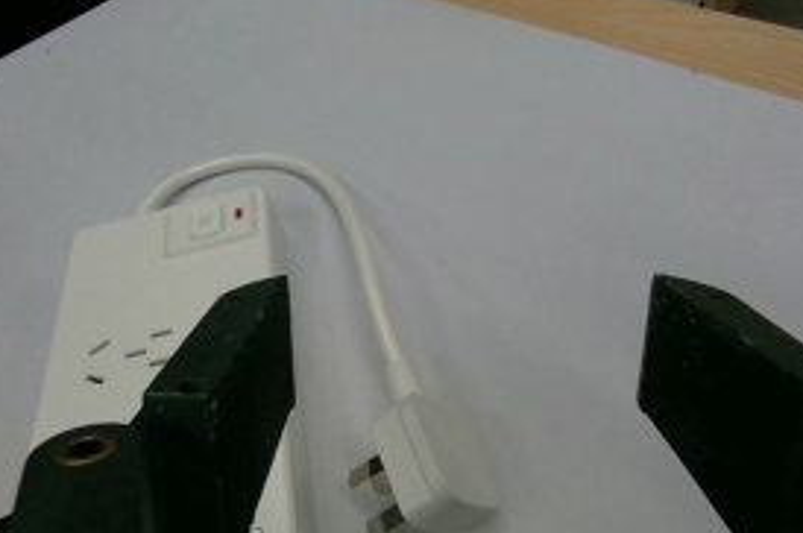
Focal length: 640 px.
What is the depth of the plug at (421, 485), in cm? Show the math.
Physical size: about 3.6 cm
Edges: (385, 413), (444, 531)
Size in the image = sqrt((444 - 385)^2 + (531 - 413)^2) = 132 px
Distance = focal length * physical size / size in the image = 640 * 3.6 / 132 = 17.5 cm
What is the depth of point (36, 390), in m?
0.249
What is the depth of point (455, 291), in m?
0.253
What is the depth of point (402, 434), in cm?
17.8
